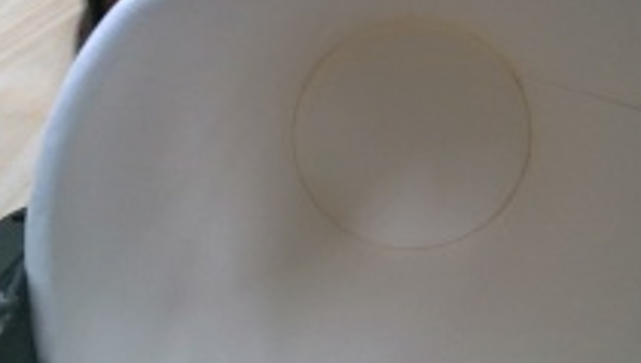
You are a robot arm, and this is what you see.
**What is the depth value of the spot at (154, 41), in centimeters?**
The spot at (154, 41) is at a depth of 7.3 cm.

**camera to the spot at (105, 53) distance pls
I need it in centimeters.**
In this image, the depth of the spot at (105, 53) is roughly 6.8 cm.

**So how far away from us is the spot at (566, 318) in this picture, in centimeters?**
The spot at (566, 318) is at a depth of 9.9 cm.

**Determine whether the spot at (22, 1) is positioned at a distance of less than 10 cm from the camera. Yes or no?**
No

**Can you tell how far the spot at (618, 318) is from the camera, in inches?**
Relative to the camera, the spot at (618, 318) sits at a depth of 3.6 in.

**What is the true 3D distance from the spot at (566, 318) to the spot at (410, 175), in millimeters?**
The Euclidean distance from the spot at (566, 318) to the spot at (410, 175) measures 45 mm.

